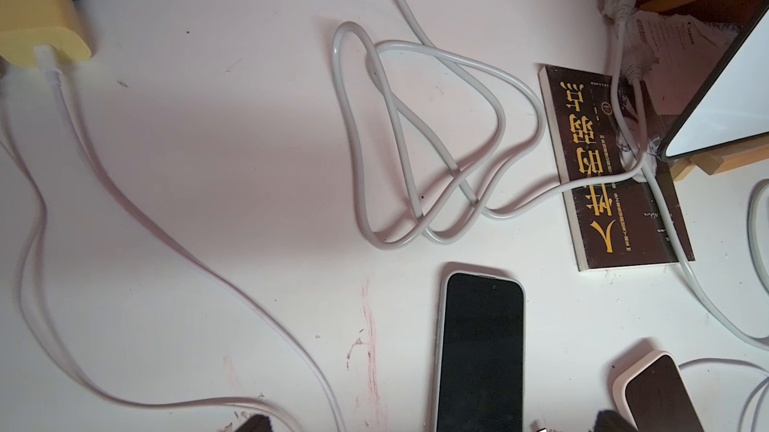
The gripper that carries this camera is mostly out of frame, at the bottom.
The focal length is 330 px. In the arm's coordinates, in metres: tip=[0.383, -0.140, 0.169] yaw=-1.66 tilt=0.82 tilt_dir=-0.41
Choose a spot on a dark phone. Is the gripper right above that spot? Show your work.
Dark phone: pixel (478, 381)
Going straight down, the gripper lands at: (364, 380)
Offset right in the picture ≈ 0.085 m
Offset up in the picture ≈ -0.003 m
Picture right, in the arm's axes = (cos(yaw), sin(yaw)) = (cos(-1.66), sin(-1.66)) = (-0.089, -0.996)
Picture up, in the arm's axes = (-sin(yaw), cos(yaw)) = (0.996, -0.089)
Move = offset right × picture right + offset up × picture up = 0.085 × (-0.089, -0.996) + (-0.003) × (0.996, -0.089) = (-0.011, -0.084) m
Target = tip + move = (0.383, -0.140) + (-0.011, -0.084) = (0.372, -0.224) m
Distance to move = √((-0.011)² + (-0.084)²) = 0.085 m
Lined up (within 0.02 m)? 0.085 ≥ 0.02, so no
